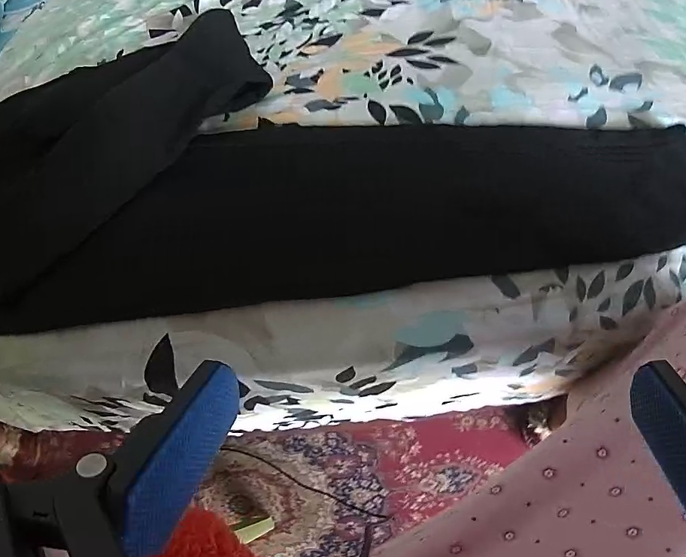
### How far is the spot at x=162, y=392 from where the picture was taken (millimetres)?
319

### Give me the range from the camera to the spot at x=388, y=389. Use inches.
13.3

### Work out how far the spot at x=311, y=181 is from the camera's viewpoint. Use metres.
0.352

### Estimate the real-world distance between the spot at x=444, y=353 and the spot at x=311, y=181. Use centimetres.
16.4

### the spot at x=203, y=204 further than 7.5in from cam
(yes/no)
Yes

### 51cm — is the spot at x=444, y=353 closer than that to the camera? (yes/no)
Yes

